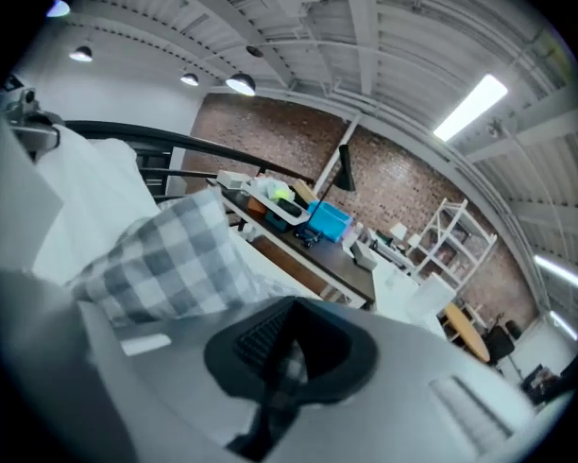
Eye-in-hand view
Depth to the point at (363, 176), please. 2306mm.
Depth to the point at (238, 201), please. 785mm.
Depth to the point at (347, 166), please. 592mm.
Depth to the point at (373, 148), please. 2116mm.
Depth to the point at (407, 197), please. 2015mm.
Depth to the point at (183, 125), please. 3955mm.
